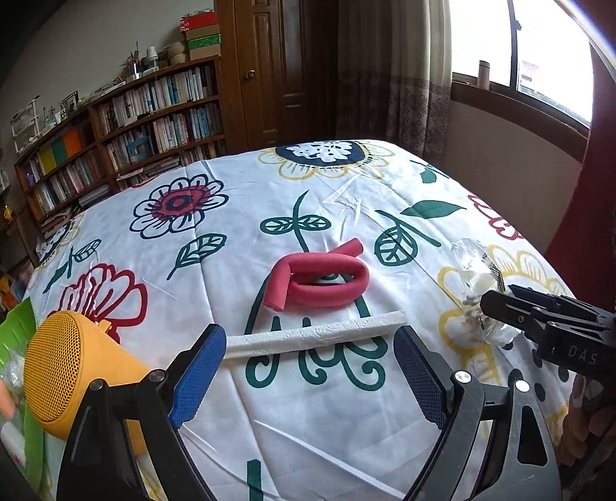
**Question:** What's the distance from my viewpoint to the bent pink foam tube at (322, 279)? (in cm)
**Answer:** That's 18.8 centimetres.

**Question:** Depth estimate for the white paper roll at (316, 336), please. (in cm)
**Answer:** About 14.2 centimetres.

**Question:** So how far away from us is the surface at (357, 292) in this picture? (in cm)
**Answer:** 16.8 centimetres or so.

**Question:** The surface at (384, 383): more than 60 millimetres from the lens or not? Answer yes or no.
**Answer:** yes

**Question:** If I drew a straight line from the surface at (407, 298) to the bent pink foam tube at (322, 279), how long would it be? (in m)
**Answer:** 0.070 metres

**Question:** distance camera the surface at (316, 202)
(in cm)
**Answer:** I'd say 26.8 centimetres.

